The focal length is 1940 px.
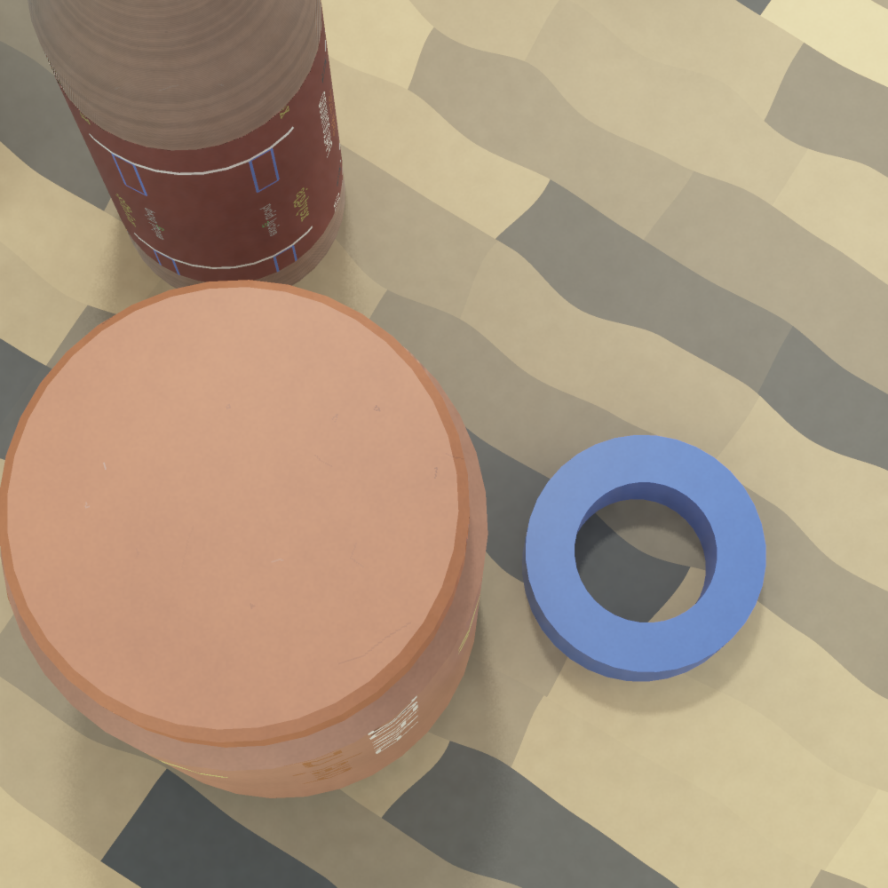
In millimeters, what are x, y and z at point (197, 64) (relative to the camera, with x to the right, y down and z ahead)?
(-44, -68, 349)

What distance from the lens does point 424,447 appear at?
1.115 feet

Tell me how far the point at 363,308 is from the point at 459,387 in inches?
1.19

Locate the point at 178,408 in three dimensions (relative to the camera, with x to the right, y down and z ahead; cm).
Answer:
(-4.7, -0.6, 34.1)

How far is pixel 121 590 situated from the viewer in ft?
1.096

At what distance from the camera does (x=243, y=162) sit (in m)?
0.386

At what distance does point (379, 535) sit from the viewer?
336 millimetres

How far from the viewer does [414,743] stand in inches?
17.15

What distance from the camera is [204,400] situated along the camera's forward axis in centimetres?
34.2

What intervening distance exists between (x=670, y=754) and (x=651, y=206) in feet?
0.435

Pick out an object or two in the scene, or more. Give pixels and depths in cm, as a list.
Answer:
- jar (247, 536): 33.6 cm

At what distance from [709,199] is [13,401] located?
17.5 cm

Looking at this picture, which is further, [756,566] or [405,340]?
[405,340]

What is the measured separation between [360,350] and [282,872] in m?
0.148

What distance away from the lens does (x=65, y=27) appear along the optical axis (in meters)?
0.351

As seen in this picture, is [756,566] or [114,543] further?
[756,566]

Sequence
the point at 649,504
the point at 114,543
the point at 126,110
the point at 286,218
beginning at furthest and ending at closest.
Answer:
the point at 649,504, the point at 286,218, the point at 126,110, the point at 114,543

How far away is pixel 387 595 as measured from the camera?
33.4cm
